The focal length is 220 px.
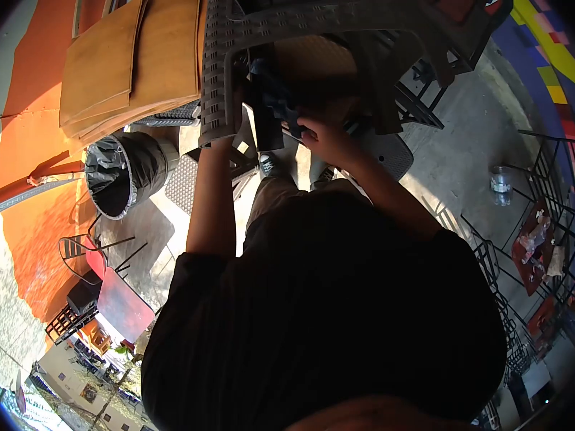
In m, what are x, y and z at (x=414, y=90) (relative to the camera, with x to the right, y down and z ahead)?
(0.881, -0.856, 1.148)

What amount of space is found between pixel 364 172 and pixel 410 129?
4.112 feet

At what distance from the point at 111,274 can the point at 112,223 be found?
0.988 metres

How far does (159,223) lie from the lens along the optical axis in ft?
6.109

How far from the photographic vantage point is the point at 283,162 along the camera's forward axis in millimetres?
1502

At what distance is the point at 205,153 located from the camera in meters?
0.389

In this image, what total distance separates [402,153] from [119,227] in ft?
8.791

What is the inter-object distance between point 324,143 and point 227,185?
0.672 feet

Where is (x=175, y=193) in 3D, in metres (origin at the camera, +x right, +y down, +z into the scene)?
(-0.602, -0.119, 1.075)

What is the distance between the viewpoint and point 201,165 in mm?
393

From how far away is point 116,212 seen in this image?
117.1cm

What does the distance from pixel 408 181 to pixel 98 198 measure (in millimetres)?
2324

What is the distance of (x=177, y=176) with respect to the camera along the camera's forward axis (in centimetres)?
104.5

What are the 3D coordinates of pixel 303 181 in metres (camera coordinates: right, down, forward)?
(0.114, -0.237, 1.538)

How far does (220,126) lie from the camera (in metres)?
0.229

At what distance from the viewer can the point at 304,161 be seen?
150.6cm

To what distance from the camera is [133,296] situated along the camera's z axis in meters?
1.370

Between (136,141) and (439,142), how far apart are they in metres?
2.122
